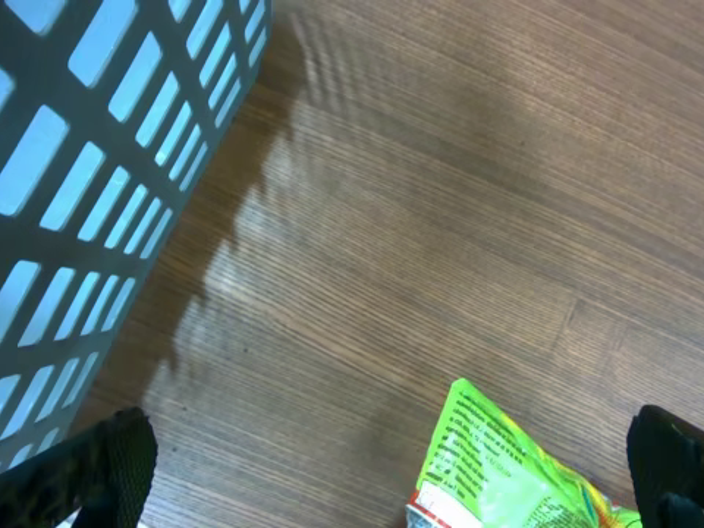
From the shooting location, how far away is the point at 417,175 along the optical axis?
294 millimetres

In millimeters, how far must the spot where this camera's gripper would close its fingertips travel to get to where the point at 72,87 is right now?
111

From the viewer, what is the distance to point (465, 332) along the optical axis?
281mm

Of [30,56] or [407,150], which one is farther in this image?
[407,150]

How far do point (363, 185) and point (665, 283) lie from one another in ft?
0.667

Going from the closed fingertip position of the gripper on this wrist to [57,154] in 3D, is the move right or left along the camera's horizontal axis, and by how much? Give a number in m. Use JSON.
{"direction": "left", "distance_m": 0.083}

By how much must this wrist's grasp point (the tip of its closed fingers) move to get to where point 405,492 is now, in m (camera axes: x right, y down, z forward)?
(0.023, 0.096, 0.173)

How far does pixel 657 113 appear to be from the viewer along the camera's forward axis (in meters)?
0.304

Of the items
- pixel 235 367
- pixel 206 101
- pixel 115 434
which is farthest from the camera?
pixel 235 367

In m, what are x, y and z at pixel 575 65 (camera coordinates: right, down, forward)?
(0.150, -0.134, 0.307)

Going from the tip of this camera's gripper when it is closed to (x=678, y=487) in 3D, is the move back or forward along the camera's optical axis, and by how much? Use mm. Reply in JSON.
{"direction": "back", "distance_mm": 20}

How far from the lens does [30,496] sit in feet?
0.224

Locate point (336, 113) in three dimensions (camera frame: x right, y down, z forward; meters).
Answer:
(-0.009, -0.093, 0.299)

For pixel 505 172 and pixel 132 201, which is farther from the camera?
pixel 505 172

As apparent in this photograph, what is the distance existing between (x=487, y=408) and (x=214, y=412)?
0.150 m

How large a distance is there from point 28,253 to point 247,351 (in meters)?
0.153

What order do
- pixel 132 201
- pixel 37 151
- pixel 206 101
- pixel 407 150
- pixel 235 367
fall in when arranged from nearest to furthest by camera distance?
pixel 37 151
pixel 132 201
pixel 206 101
pixel 235 367
pixel 407 150

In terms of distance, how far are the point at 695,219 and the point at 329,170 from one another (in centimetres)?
24.2

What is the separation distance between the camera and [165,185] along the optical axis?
21.4 centimetres

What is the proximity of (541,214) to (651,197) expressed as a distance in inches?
3.07

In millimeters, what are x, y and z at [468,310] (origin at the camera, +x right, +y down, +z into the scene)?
(71, 28, 283)

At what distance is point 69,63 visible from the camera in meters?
0.117

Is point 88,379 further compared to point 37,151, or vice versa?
point 88,379

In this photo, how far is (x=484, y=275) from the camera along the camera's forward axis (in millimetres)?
286

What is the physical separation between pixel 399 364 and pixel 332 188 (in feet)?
0.370

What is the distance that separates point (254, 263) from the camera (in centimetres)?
28.5

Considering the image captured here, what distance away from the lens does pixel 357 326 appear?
280mm
